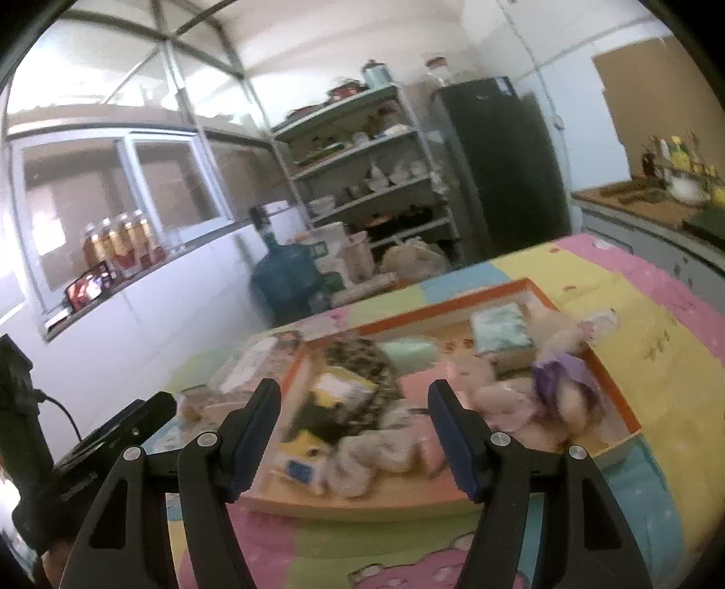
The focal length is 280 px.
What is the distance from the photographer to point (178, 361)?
640 mm

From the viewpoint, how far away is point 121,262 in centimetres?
51.4

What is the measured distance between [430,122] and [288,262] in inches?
67.87

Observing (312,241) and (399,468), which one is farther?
(312,241)

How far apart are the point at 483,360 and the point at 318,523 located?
17.8cm

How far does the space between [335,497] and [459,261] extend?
2.052 metres

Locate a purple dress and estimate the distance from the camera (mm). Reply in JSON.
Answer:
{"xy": [559, 376], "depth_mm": 133}

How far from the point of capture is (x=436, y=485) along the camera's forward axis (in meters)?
0.158

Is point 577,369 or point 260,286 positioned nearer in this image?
point 577,369

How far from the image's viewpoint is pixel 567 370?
0.424ft

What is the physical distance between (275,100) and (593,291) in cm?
261.3

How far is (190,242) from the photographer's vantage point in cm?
86.0

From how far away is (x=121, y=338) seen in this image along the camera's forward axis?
482 mm

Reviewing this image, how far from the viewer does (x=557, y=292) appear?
282mm

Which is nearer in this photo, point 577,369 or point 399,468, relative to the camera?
point 577,369

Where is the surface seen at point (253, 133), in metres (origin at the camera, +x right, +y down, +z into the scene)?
(-0.770, -1.306, 1.672)

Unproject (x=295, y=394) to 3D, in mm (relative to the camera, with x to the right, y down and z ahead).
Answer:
(-72, 100, 313)

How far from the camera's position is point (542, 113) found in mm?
1251
